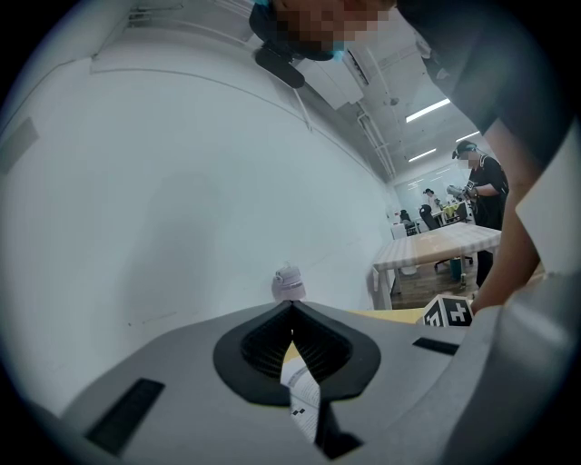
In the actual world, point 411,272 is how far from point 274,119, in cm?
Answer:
301.3
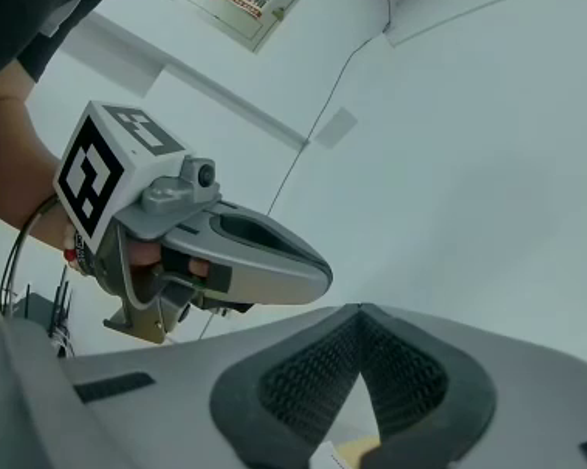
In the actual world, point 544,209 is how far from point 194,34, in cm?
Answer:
121.3
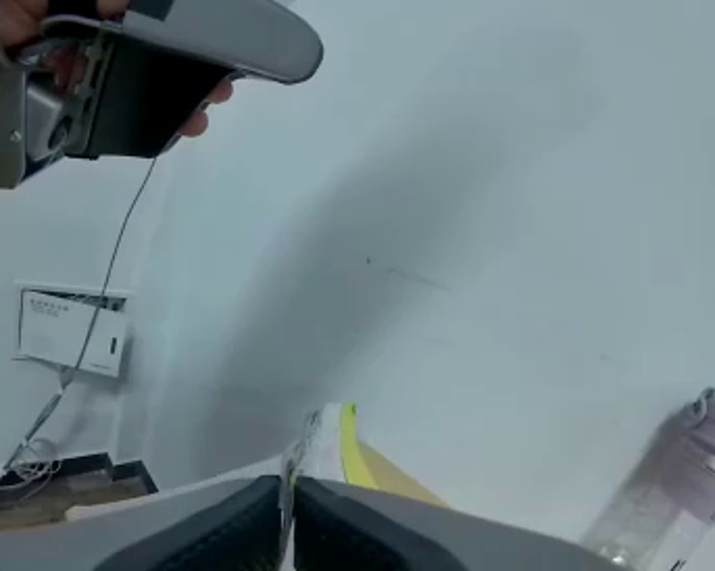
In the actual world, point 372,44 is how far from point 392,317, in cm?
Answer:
52.8
